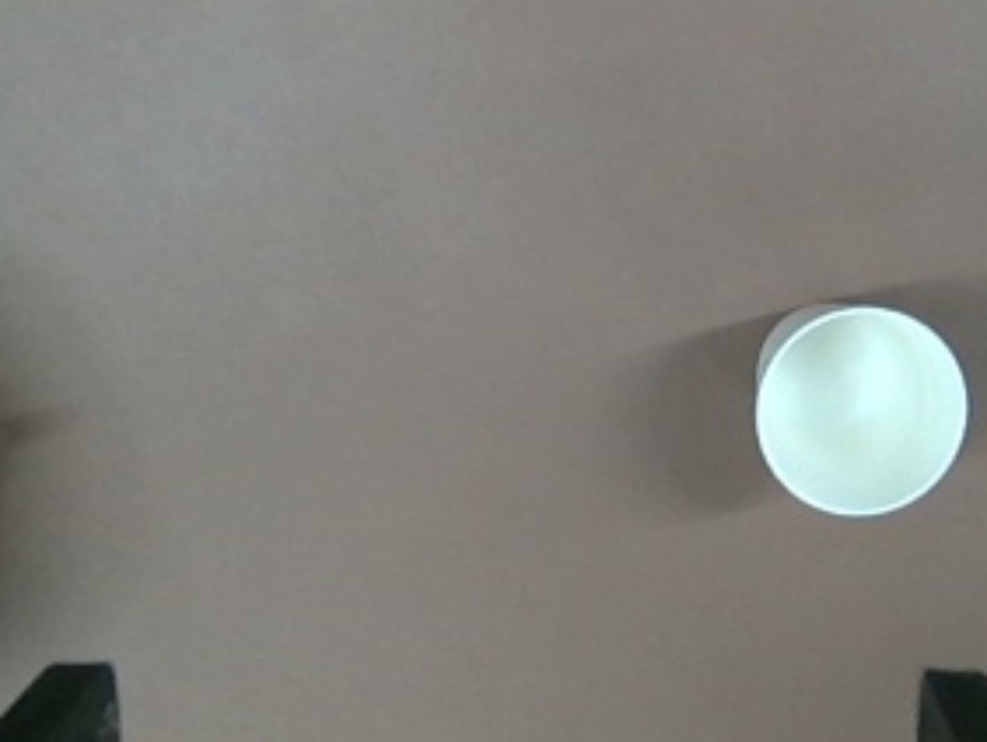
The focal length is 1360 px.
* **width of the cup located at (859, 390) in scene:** 7.7 cm
